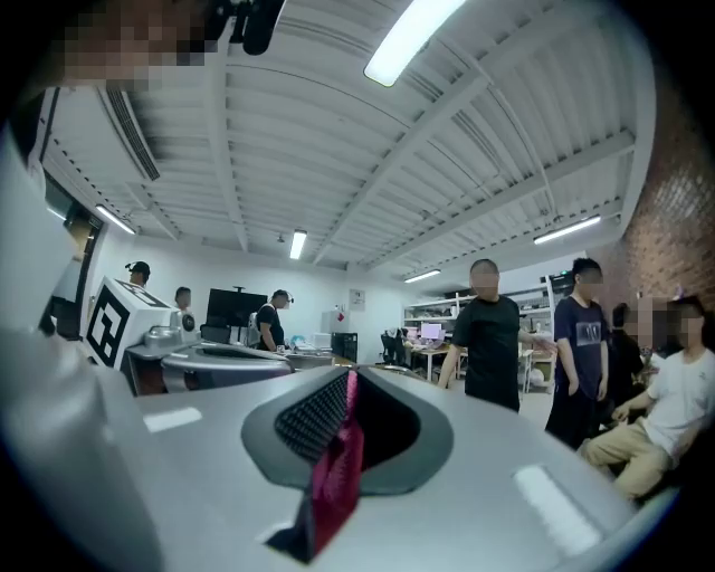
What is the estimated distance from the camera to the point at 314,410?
6.7 centimetres

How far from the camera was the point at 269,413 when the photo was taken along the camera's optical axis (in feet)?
0.153

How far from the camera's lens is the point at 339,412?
91 mm

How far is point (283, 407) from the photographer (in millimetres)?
53

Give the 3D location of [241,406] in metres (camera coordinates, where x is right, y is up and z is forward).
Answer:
(-0.042, -0.049, 0.046)

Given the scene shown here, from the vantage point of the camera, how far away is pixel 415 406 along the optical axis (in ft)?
0.194

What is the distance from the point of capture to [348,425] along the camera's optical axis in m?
0.095

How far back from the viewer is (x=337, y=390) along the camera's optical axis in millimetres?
89

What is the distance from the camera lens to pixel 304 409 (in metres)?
0.061

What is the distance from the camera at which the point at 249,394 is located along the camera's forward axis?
55 mm
